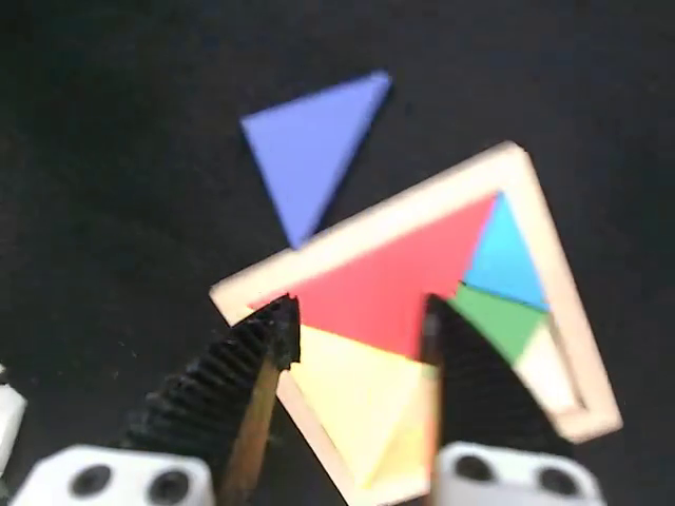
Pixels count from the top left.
Q: distance camera the purple-blue triangle located at column 311, row 148
Give it in cm. Tell me briefly.
A: 15.7 centimeters.
Q: Is the red triangle located at column 390, row 278 less than 30 centimeters out from the lens?
A: yes
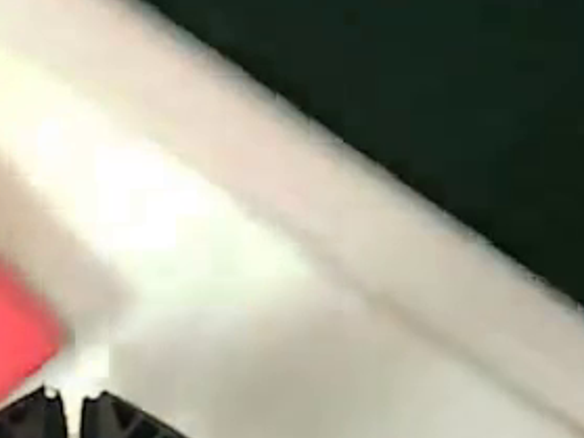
Q: distance camera the tray located at column 310, row 191
Give it in cm. Tell me briefly.
A: 11.9 centimeters.
Q: Is point column 220, row 80 less than 6 centimeters out from the lens?
A: no
